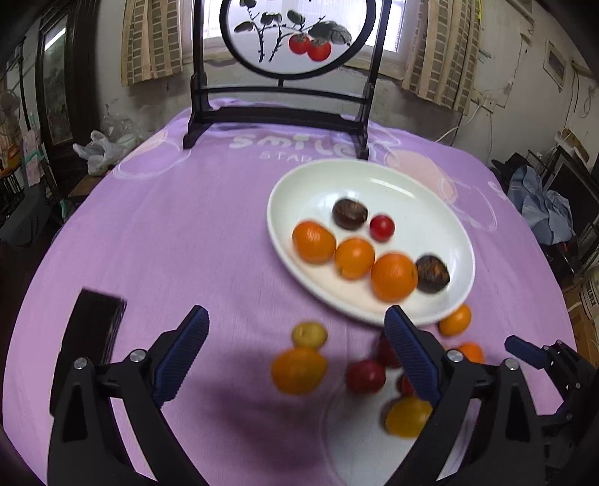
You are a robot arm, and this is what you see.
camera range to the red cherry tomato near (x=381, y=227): 24 cm.
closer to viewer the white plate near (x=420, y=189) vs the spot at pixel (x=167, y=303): The spot at pixel (x=167, y=303).
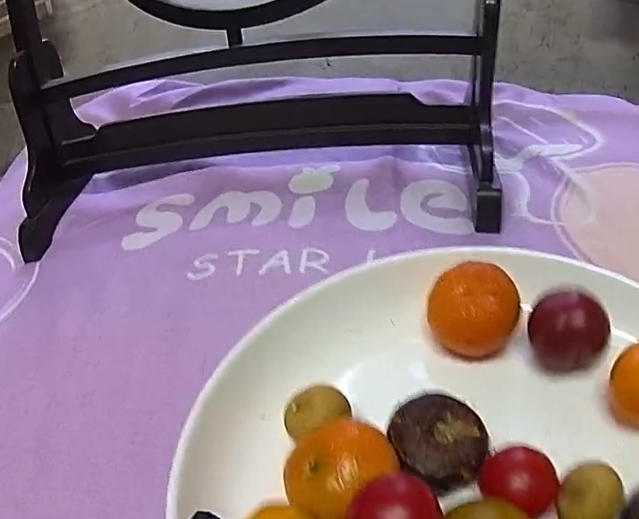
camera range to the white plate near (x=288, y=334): 25 cm.
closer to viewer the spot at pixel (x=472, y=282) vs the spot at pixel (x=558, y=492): The spot at pixel (x=558, y=492).
